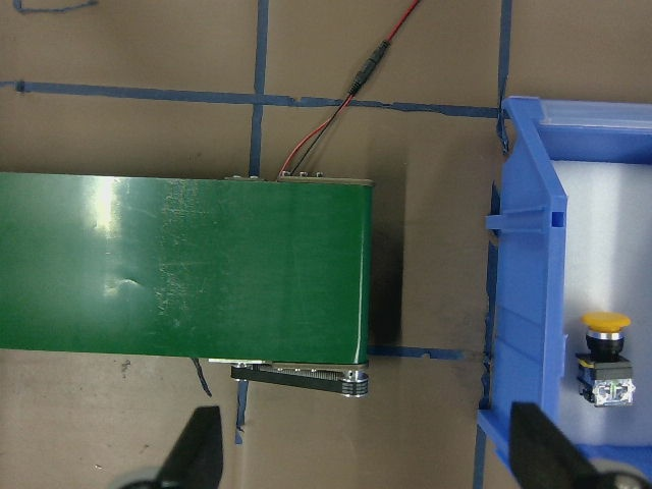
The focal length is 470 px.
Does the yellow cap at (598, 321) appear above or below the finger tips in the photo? above
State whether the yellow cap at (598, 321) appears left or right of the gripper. right
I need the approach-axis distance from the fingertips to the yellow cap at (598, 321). roughly 10 inches
